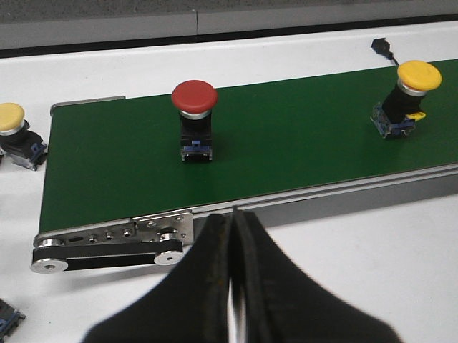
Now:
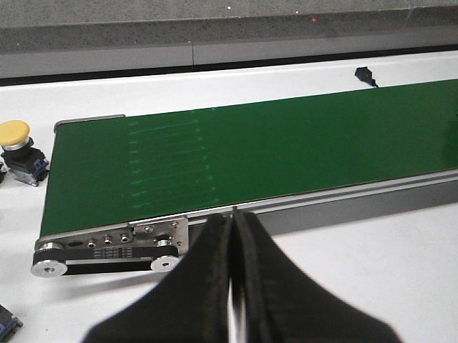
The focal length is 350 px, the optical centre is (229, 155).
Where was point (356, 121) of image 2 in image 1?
[371, 105]
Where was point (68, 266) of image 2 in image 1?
[69, 262]
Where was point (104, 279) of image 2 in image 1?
[108, 271]
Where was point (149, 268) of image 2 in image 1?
[153, 262]
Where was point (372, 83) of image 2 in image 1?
[389, 56]
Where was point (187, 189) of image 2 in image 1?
[191, 181]
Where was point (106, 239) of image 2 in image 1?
[108, 235]
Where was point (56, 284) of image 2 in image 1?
[58, 275]
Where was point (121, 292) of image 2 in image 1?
[125, 284]
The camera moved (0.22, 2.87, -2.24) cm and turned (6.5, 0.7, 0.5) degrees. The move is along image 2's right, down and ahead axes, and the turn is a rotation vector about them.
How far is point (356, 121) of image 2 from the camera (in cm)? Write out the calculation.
Same point in image 1: (371, 105)
Lens distortion: small
Corrected for the turn = (371, 105) rotated by (-6.5, -0.7, -0.5) degrees = (364, 144)
Shift in y = 144 - 121 = 23 px
Pixels from centre = 144 - 155 = -11 px
Depth = (focal length * move down - pixels from centre * move ahead) / shift = (350 * 2.87 - (-11) * (-2.24)) / 23 = (1004.5 - 24.64) / 23 = 979.86 / 23 = 42.6 cm
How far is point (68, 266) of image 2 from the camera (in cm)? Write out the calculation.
Same point in image 1: (69, 262)
Lens distortion: small
Corrected for the turn = (69, 262) rotated by (-6.5, -0.7, -0.5) degrees = (58, 309)
Shift in y = 309 - 266 = 43 px
Pixels from centre = 309 - 155 = 154 px
Depth = (focal length * move down - pixels from centre * move ahead) / shift = (350 * 2.87 - 154 * (-2.24)) / 43 = (1004.5 - (-344.96)) / 43 = 1349.46 / 43 = 31.4 cm
